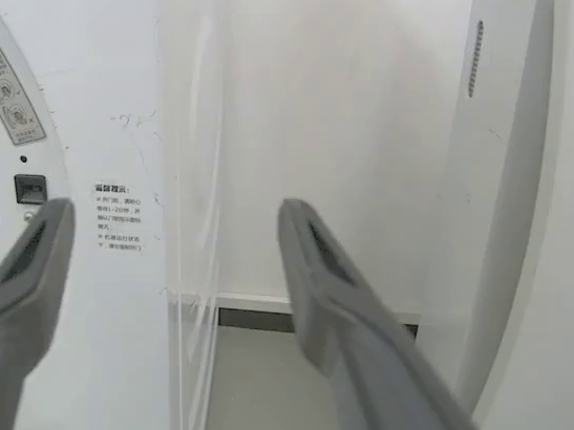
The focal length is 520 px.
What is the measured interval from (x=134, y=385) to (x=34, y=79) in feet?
0.77

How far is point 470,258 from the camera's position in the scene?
0.61 metres

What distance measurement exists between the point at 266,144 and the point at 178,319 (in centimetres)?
48.9

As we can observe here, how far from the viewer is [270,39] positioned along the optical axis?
0.78m

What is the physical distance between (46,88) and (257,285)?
719 mm

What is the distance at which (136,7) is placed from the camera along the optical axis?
0.27 m

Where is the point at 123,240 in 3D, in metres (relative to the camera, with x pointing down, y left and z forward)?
(0.017, 0.107, 0.330)

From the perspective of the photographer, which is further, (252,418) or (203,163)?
(252,418)

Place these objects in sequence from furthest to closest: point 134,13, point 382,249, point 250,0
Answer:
point 382,249 > point 250,0 > point 134,13

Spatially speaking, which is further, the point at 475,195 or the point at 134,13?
the point at 475,195

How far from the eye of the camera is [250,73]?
2.626 ft

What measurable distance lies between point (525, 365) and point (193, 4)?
0.47 m

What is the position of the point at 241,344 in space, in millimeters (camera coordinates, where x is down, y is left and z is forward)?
(240, 85, 980)

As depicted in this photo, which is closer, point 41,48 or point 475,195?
point 41,48

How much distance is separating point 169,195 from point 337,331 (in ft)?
0.85

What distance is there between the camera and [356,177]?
0.87 m

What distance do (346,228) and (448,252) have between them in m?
0.24

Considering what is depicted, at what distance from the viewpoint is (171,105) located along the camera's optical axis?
12.21 inches

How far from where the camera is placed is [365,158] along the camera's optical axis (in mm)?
857

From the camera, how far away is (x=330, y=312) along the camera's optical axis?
0.09m

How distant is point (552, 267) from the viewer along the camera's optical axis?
1.723 ft

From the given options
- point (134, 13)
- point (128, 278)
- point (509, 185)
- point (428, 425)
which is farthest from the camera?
point (509, 185)

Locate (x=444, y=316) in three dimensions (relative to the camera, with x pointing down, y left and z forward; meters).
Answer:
(0.122, -0.186, 0.695)
